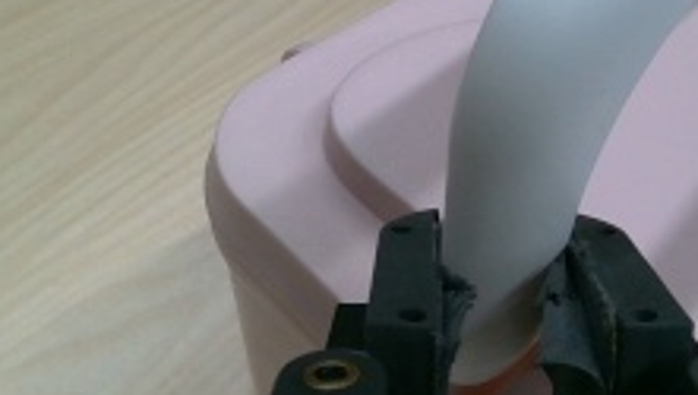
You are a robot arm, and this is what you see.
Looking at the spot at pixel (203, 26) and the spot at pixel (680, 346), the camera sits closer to the spot at pixel (680, 346).
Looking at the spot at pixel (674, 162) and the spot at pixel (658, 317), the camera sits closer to the spot at pixel (658, 317).
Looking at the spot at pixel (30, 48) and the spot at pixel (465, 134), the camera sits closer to the spot at pixel (465, 134).
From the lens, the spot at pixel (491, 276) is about 89 millimetres away.
